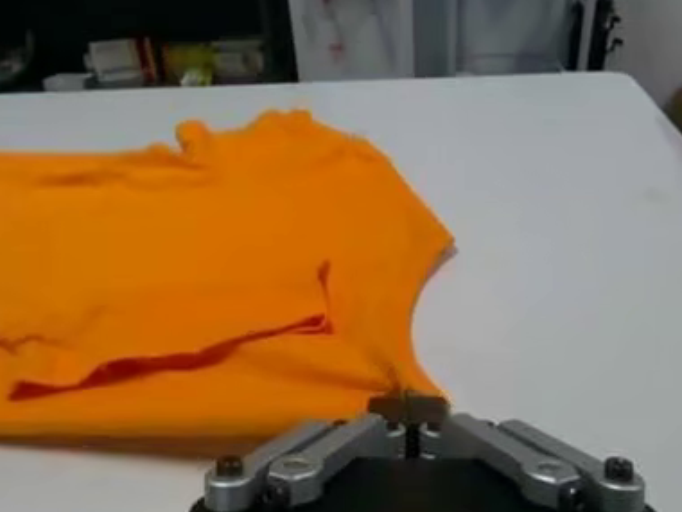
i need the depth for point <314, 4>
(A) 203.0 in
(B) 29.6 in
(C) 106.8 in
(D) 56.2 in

D

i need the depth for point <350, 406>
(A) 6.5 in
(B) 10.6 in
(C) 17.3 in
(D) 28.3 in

B

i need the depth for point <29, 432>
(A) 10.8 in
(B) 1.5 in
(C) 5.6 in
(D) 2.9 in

A

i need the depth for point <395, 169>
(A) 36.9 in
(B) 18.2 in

B

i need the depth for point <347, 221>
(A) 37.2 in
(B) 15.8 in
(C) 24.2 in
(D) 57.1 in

B

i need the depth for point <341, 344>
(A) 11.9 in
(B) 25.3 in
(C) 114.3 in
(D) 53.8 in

A

